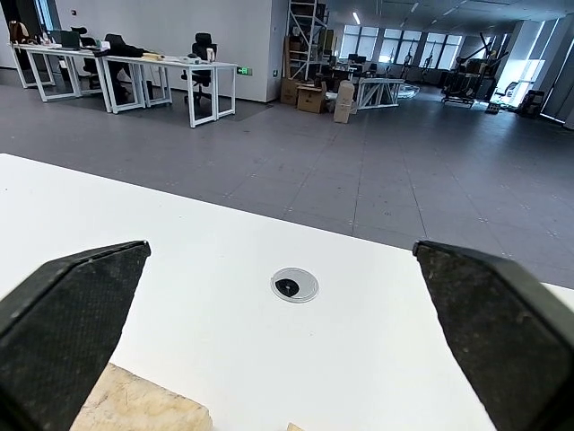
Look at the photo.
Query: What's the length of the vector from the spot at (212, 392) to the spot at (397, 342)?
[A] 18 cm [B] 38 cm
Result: [A] 18 cm
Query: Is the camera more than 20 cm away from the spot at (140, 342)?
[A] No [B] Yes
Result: [B] Yes
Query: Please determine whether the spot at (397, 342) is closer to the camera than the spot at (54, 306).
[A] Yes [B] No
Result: [B] No
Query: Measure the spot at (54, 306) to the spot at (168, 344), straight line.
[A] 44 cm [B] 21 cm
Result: [B] 21 cm
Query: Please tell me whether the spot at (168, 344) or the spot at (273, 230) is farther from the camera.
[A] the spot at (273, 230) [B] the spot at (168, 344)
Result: [A] the spot at (273, 230)
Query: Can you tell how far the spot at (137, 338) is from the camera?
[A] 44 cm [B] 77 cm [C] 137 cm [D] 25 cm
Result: [D] 25 cm
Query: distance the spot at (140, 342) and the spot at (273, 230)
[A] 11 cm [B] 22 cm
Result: [B] 22 cm
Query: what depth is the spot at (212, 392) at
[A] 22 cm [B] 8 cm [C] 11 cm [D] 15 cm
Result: [A] 22 cm
